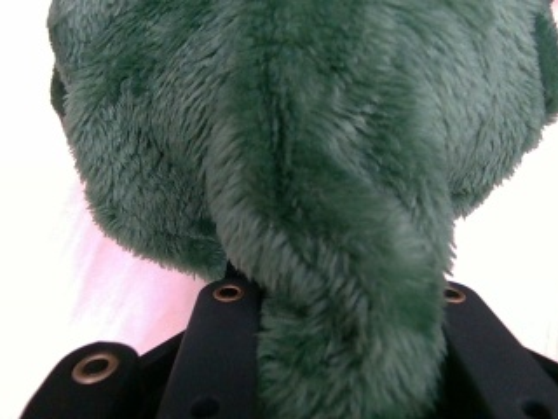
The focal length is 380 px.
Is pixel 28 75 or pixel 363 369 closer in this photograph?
pixel 363 369

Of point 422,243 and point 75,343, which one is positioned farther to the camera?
point 75,343

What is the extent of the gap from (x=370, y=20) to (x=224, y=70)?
1.18 inches

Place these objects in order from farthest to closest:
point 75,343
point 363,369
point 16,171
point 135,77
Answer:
point 16,171 > point 75,343 > point 135,77 > point 363,369

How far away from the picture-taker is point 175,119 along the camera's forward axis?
0.080 metres

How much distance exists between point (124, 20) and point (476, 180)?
8.8 centimetres

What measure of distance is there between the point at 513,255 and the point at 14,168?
1.046 ft

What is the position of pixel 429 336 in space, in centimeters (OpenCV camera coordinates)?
(2.6, 2.2, 6.4)

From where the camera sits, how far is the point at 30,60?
25.6 cm

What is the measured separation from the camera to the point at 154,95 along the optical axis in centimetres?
8.3

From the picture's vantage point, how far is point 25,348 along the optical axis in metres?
0.214

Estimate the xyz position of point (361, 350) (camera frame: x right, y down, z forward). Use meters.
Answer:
(0.014, 0.023, 0.062)

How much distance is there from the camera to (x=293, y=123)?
0.233ft

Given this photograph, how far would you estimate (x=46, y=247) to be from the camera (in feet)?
0.745

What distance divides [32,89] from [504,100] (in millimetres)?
277

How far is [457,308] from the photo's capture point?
7.2 centimetres

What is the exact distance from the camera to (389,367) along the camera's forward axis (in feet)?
0.201
